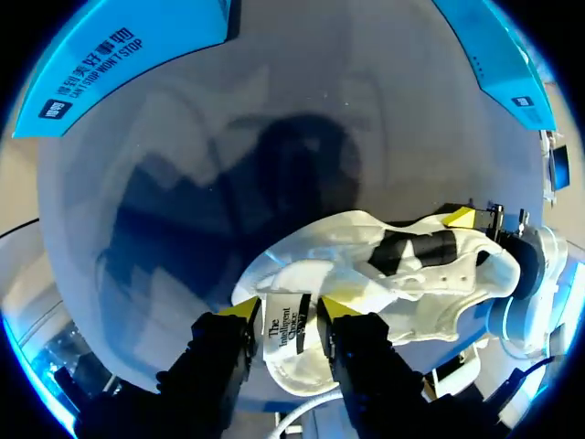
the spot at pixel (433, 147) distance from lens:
169 millimetres.
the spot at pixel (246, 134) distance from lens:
160 millimetres.
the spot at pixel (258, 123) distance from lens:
158 millimetres.
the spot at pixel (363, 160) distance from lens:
171 millimetres.
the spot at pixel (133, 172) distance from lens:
158 millimetres.
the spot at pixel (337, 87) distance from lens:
152 millimetres.
